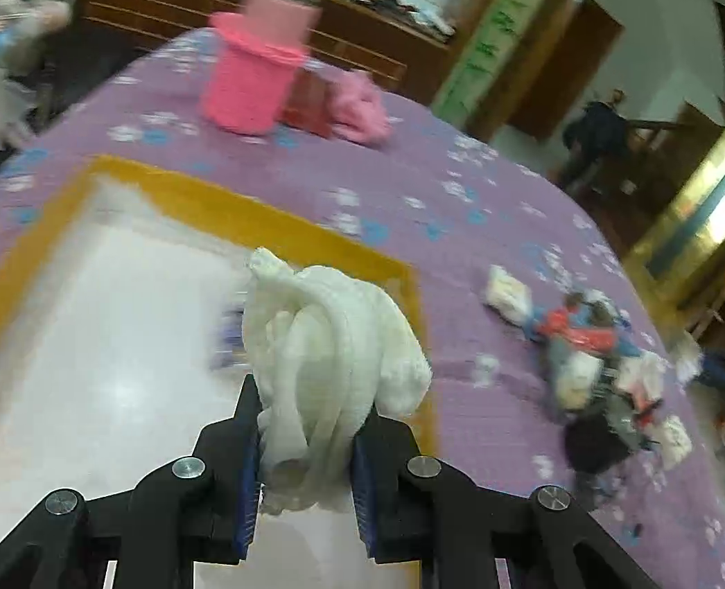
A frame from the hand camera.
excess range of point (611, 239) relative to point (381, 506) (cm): 261.9
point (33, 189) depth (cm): 21.8
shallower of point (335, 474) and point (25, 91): point (335, 474)
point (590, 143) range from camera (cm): 269.7
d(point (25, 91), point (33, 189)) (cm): 65.1
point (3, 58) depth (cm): 55.8
